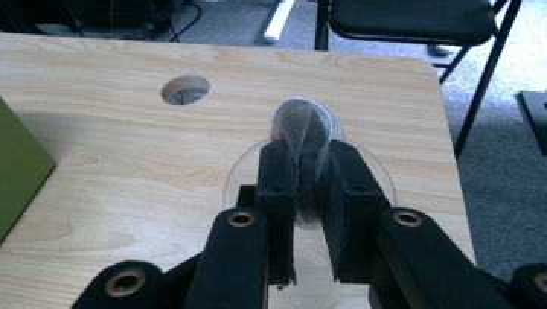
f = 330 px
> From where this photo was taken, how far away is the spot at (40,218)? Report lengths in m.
0.244
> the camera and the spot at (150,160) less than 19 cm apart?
nope
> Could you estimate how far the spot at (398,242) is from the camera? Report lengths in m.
0.064
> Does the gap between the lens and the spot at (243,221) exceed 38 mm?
yep
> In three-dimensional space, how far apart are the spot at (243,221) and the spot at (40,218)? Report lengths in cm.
24.2
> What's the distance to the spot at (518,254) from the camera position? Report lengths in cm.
83.4
